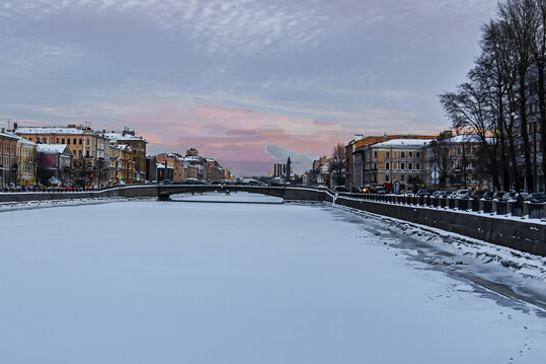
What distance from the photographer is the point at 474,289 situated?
24.0 metres

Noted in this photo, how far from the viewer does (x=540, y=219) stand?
33.8 meters

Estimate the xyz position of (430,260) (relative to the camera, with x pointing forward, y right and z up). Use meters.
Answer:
(33.62, 6.00, -3.06)

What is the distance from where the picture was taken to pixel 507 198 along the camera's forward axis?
139 feet

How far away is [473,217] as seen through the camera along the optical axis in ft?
137

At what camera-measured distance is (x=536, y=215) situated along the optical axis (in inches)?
1356

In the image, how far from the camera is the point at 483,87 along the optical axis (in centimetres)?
6162

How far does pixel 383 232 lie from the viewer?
174 ft

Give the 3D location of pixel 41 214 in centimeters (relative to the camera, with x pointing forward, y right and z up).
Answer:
(6882, -1958, -273)

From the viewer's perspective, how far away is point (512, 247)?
34052mm

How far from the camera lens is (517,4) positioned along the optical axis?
2326 inches

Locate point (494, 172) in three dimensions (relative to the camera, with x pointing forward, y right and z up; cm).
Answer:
(6577, 1638, 62)
